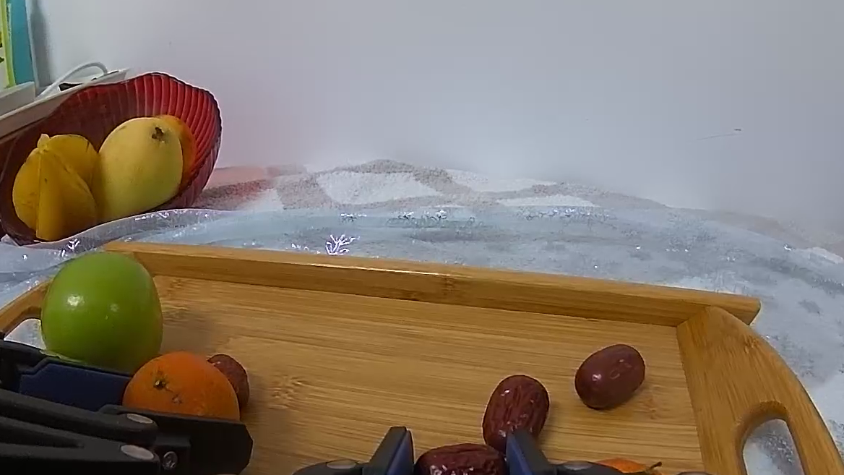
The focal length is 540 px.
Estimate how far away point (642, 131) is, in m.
0.49
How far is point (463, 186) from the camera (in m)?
0.50
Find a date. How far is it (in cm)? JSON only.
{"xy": [519, 402], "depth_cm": 18.6}
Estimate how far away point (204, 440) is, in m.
0.14
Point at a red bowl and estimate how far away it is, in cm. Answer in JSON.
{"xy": [94, 111], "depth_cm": 41.6}
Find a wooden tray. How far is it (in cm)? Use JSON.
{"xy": [347, 346], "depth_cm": 23.9}
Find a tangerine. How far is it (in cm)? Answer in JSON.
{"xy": [178, 382], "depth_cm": 15.1}
